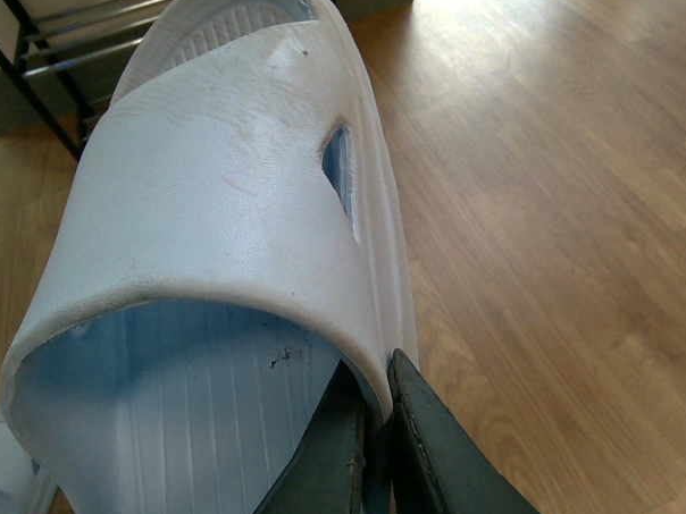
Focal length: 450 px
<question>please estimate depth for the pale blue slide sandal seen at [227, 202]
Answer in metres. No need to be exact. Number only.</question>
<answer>0.08</answer>
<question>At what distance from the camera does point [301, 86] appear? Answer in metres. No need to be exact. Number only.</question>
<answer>0.09</answer>
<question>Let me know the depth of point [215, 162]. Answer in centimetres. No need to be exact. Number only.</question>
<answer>8</answer>
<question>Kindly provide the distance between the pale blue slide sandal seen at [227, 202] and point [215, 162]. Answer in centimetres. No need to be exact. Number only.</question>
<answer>1</answer>
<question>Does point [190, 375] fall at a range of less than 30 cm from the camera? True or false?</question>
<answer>True.</answer>
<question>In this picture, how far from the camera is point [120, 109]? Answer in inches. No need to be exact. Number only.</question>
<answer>4</answer>
